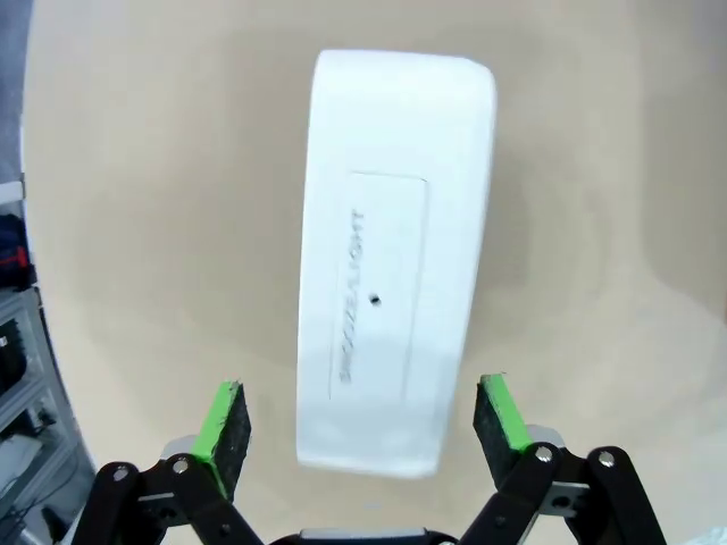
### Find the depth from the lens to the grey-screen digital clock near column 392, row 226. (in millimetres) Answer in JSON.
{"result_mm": 106}

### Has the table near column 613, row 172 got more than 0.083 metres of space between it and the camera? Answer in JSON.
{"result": true}

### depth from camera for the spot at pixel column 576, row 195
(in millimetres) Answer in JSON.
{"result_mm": 174}

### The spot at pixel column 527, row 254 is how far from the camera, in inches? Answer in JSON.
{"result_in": 7.1}

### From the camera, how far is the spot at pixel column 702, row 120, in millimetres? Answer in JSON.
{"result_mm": 160}

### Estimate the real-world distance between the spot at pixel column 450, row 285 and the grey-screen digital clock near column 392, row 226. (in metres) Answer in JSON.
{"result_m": 0.023}

